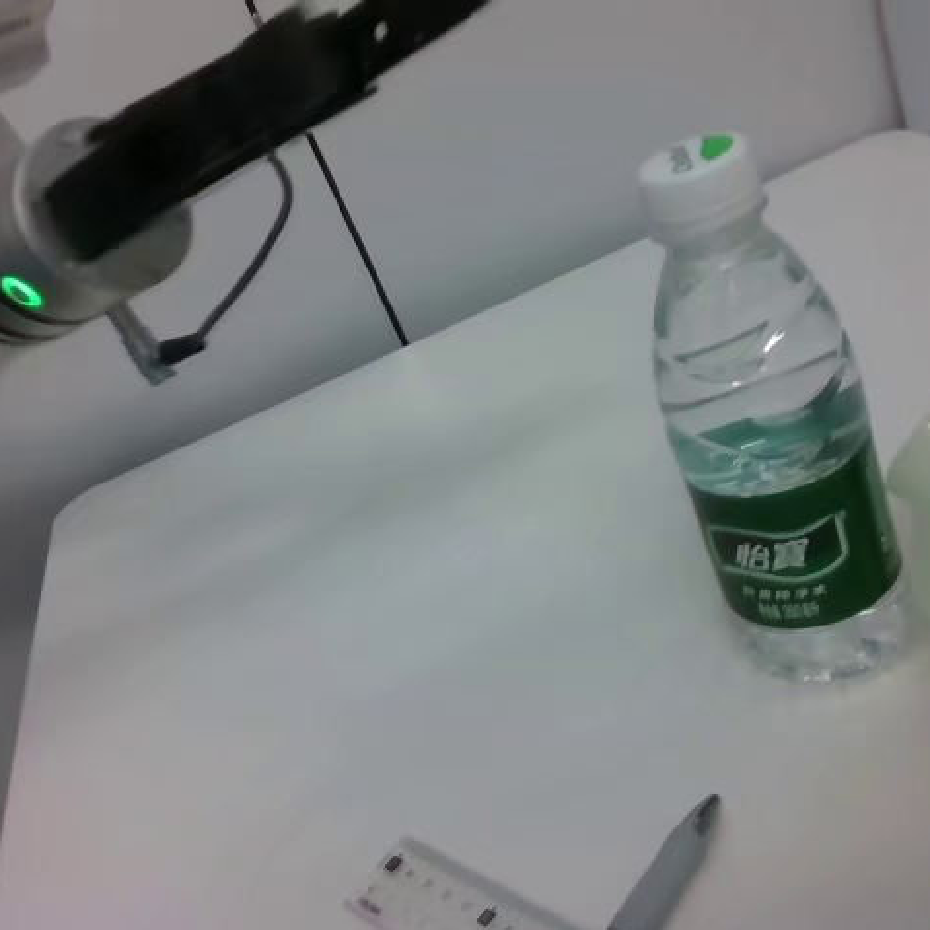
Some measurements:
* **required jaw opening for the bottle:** 2.3 inches
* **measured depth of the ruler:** 14.7 inches
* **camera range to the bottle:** 13.1 inches
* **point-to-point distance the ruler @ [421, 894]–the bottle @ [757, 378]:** 7.5 inches
